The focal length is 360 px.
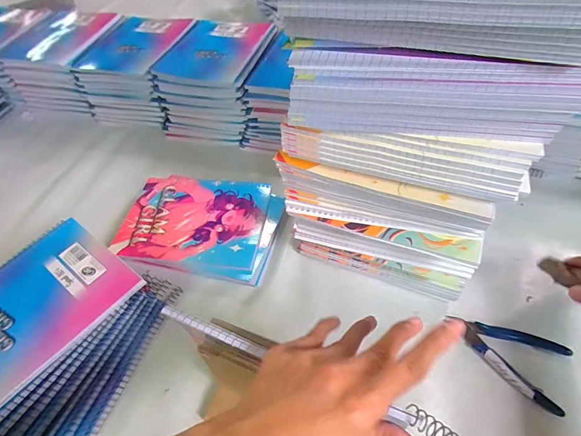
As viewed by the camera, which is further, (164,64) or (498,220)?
(164,64)

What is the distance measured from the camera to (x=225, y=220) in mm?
505

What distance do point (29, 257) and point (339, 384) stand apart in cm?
39.1

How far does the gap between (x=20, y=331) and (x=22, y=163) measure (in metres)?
0.46

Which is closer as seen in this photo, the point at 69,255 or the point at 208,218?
the point at 69,255

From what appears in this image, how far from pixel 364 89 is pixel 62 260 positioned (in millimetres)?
372

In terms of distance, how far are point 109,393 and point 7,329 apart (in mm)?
120

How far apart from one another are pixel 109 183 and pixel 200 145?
0.17 meters

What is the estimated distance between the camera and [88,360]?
1.245 feet

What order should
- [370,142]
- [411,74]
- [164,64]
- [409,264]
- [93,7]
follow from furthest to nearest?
[93,7] > [164,64] > [409,264] > [370,142] > [411,74]

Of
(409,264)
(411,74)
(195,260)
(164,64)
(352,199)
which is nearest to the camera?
(411,74)

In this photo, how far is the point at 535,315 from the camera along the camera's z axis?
41.8cm

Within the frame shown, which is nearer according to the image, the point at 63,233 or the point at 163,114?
the point at 63,233

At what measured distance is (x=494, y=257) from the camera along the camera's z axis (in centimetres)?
46.9

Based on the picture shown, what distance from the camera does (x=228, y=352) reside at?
0.991 feet

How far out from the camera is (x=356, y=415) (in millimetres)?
197

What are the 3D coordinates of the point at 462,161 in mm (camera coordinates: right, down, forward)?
(133, -43, 279)

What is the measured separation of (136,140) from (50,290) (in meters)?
0.39

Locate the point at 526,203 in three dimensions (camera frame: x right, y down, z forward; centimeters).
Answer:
(33.0, -2.0, 50.7)

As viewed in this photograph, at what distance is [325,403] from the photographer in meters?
0.20

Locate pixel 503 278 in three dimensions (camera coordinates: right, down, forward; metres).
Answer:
(0.265, 0.075, 0.451)

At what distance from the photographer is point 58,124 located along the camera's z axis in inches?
28.86

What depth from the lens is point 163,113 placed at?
2.159 feet
